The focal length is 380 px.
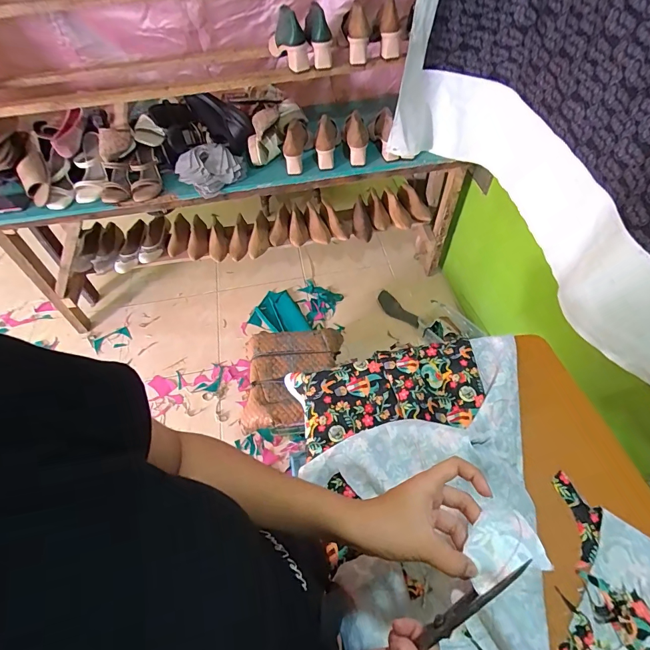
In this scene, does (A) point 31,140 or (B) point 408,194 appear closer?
(A) point 31,140

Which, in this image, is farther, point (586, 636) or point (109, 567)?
point (586, 636)

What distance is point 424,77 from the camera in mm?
1112

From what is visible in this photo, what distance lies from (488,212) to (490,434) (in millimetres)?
1012

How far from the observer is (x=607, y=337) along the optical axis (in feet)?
2.575

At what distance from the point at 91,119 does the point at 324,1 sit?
2.725 feet

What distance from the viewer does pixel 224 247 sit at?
1.607 meters

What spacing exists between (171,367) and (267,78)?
1093mm

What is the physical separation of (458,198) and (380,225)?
0.344 meters

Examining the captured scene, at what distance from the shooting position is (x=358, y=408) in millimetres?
645

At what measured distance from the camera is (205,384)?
1.506 m

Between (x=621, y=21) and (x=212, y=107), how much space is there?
988 mm

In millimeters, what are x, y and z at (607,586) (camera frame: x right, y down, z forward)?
(375, 347, 508)

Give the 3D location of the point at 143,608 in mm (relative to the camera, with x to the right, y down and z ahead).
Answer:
(-186, 291, 393)

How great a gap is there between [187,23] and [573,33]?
1.058 m

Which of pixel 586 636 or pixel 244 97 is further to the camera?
pixel 244 97

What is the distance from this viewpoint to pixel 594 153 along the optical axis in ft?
2.634

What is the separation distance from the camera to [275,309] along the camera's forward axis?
1.673 meters

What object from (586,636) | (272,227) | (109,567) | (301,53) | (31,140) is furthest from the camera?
(272,227)

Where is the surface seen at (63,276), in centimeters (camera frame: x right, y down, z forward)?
(-100.7, -18.6, 147.0)

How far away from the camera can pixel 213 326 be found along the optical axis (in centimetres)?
167.2

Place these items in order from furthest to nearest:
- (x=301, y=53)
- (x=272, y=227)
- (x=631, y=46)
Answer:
(x=272, y=227) → (x=301, y=53) → (x=631, y=46)

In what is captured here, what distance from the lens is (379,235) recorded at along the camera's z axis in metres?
1.869
